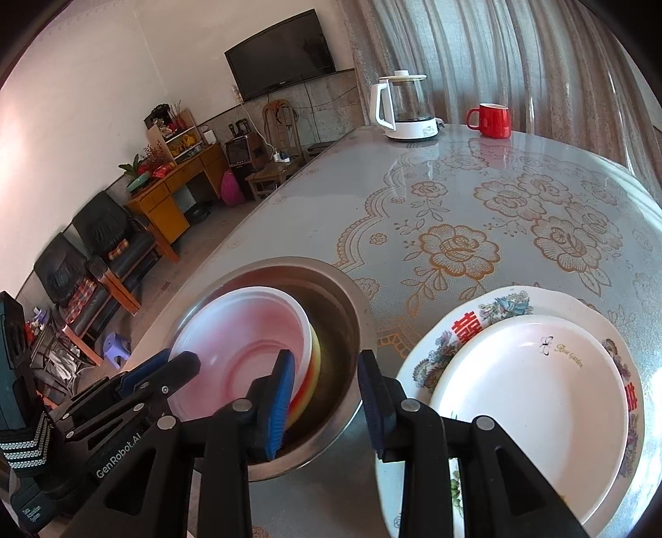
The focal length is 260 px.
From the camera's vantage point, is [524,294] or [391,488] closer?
[391,488]

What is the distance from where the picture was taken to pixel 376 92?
416 mm

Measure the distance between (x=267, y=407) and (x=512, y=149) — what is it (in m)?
0.640

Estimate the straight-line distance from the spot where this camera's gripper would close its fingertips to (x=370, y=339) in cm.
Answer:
2.8

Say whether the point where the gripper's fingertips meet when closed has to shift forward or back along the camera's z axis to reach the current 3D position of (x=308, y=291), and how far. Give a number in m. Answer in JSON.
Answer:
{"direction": "forward", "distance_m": 0.067}

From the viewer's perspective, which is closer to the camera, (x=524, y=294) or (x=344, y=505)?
(x=344, y=505)

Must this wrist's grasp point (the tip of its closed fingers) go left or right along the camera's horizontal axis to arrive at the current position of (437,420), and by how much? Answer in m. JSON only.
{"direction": "right", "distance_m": 0.034}

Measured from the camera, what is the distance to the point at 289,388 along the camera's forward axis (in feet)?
0.320

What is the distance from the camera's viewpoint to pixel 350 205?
0.350 m

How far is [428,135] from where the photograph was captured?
0.470 meters

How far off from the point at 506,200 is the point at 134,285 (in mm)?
2810

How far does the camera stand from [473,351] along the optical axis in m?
0.128

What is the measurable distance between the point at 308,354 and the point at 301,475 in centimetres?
9.0

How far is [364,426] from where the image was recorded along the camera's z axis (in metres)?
0.153

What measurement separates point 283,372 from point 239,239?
316 millimetres

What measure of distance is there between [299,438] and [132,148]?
125.41 inches

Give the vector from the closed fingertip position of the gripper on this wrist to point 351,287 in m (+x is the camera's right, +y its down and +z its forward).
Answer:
(0.017, -0.038, 0.041)

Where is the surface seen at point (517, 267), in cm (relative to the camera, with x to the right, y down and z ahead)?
(19.2, -2.1, 20.0)

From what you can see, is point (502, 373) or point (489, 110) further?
point (489, 110)

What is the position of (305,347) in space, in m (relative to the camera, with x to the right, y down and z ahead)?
(-0.011, 0.033, 0.140)

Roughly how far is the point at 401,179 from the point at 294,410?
373mm

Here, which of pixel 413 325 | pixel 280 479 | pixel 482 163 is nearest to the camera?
pixel 280 479

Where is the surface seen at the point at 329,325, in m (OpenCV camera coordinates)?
(0.003, 0.025, 0.173)

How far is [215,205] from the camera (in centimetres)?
270.1

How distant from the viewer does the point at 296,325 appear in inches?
6.53

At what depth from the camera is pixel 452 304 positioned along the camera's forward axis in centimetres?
19.7

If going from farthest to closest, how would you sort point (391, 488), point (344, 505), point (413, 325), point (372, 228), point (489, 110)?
point (489, 110)
point (372, 228)
point (413, 325)
point (344, 505)
point (391, 488)
